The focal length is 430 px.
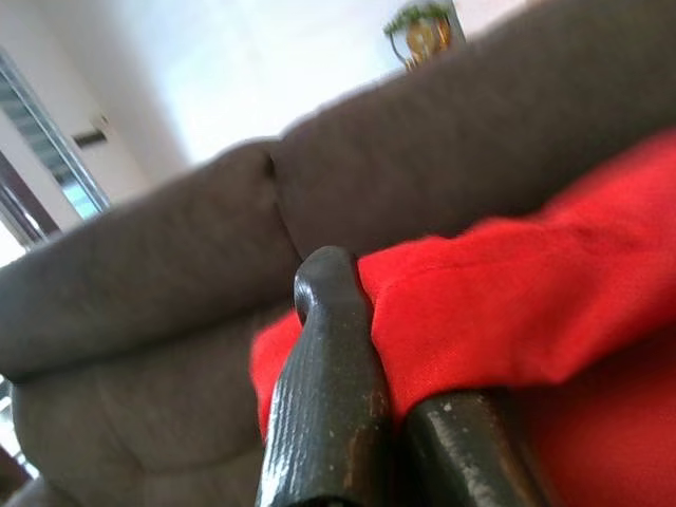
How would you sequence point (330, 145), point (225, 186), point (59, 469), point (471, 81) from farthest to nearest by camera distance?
point (59, 469) > point (225, 186) > point (330, 145) > point (471, 81)

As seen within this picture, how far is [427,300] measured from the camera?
6.1cm

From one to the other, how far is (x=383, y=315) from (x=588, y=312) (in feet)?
0.099

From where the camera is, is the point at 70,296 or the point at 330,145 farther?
the point at 70,296

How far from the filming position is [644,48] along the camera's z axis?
36.3 cm

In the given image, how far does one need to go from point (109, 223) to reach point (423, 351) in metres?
0.677

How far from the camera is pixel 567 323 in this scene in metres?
0.061

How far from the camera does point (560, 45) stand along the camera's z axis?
387 mm

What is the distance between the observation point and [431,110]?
43.9 centimetres

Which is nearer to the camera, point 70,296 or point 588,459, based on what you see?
point 588,459

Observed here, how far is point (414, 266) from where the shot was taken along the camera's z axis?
6.6 cm

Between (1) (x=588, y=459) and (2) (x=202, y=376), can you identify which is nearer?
(1) (x=588, y=459)

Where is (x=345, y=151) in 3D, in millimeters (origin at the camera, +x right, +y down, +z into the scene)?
(9, -114, 486)

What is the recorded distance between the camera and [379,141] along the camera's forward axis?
0.466 m

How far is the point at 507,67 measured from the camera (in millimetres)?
406

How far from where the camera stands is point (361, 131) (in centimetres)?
47.6

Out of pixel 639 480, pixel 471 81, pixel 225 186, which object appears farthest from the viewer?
pixel 225 186

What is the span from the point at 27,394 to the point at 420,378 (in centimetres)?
98.7

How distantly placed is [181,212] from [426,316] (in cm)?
56.6

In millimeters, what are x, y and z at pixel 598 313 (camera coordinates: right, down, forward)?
(38, 9, 62)

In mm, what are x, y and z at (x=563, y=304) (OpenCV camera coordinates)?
(33, 8, 62)

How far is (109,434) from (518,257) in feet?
2.672

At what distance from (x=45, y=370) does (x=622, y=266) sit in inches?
36.68
